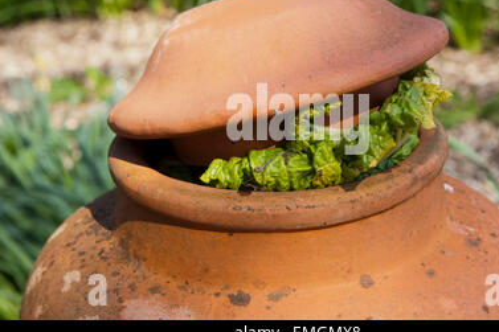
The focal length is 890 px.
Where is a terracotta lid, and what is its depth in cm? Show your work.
Location: (270, 46)
Edge pixels: (114, 107), (437, 20)
Span in pixels = sqrt((437 - 114)^2 + (107 - 20)^2) = 335 px
True span: about 25.4 cm
Depth = focal length * true span / span in pixels = 890 * 25.4 / 335 = 67.5 cm
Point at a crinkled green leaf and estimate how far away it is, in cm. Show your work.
Location: (331, 150)
Edge pixels: (209, 184), (450, 94)
Span in pixels = sqrt((450 - 209)^2 + (184 - 94)^2) = 257 px
True span: about 19.4 cm
Depth = focal length * true span / span in pixels = 890 * 19.4 / 257 = 67.2 cm
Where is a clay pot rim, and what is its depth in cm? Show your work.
Location: (273, 201)
Edge pixels: (125, 193), (440, 172)
Span in pixels = sqrt((440 - 125)^2 + (193 - 172)^2) = 316 px
True span: about 22.9 cm
Depth = focal length * true span / span in pixels = 890 * 22.9 / 316 = 64.5 cm
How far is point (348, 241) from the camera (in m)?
0.653
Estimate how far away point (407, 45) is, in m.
0.667
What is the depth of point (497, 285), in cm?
68.6
